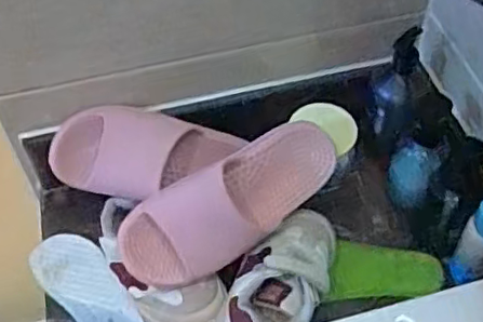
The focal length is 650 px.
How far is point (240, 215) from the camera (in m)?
0.663
